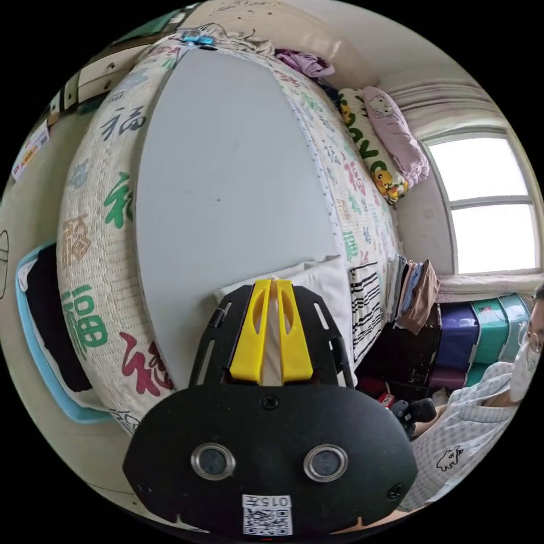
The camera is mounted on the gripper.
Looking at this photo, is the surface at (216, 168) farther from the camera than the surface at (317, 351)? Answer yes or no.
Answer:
yes
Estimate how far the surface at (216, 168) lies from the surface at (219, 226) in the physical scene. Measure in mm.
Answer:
roughly 101 mm
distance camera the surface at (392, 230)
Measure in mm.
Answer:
Maybe 920 mm.
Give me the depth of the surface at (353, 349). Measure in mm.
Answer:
It's 434 mm away.
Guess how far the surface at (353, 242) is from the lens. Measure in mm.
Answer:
That's 458 mm.
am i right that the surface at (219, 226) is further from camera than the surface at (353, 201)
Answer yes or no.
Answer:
no
